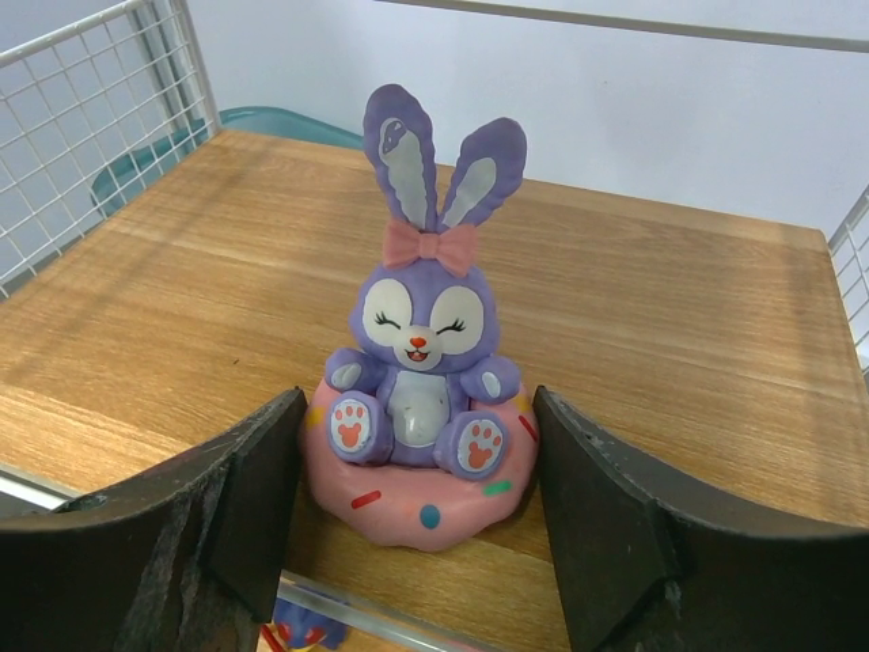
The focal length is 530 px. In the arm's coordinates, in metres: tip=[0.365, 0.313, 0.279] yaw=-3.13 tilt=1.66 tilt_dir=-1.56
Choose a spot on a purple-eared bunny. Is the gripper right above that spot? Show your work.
Purple-eared bunny: at (421, 367)
Going straight down, the gripper lands at: (421, 402)
Error right in the picture ≈ 0.001 m
Error up in the picture ≈ -0.008 m, after correcting for the viewing angle (in raw pixels, the point is above the landing spot)
Picture right, in the arm's axes = (cos(yaw), sin(yaw)) = (cos(-3.13), sin(-3.13)) = (-1.000, -0.012)
Picture up, in the arm's axes = (-sin(yaw), cos(yaw)) = (0.012, -1.000)
Move = error right × picture right + error up × picture up = 0.001 × (-1.000, -0.012) + (-0.008) × (0.012, -1.000) = (-0.001, 0.008) m
Goal = tip + move = (0.365, 0.313) + (-0.001, 0.008) = (0.364, 0.321) m
Length of the move = √((-0.001)² + 0.008²) = 0.008 m
Lined up (within 0.02 m)? 0.008 < 0.02, so yes
